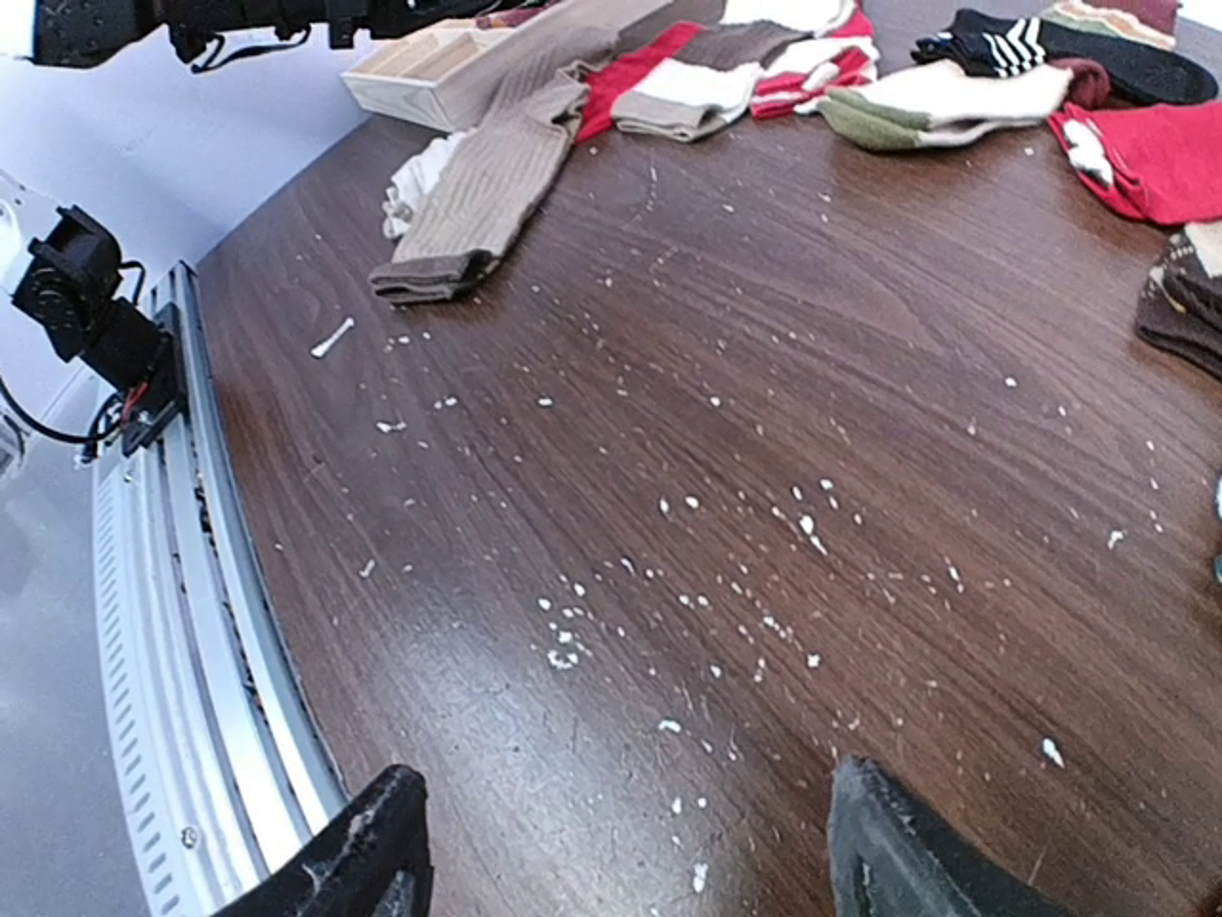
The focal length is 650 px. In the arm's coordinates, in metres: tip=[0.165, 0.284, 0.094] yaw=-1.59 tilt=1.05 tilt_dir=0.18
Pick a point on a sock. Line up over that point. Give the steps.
Sock: pixel (990, 46)
Going straight down, the gripper lands at: (733, 818)
Gap right in the picture ~ 0.203 m
Gap up in the picture ~ 0.338 m
Picture right, in the arm's axes = (cos(yaw), sin(yaw)) = (cos(-1.59), sin(-1.59)) = (-0.019, -1.000)
Picture up, in the arm's axes = (-sin(yaw), cos(yaw)) = (1.000, -0.019)
Move = gap right * picture right + gap up * picture up = 0.203 * (-0.019, -1.000) + 0.338 * (1.000, -0.019) = (0.334, -0.209) m
Goal = tip + move = (0.165, 0.284) + (0.334, -0.209) = (0.499, 0.075) m
Distance to move = sqrt(0.334**2 + (-0.209)**2) = 0.394 m
Already lined up (within 0.02 m)? 0.394 >= 0.02, so no
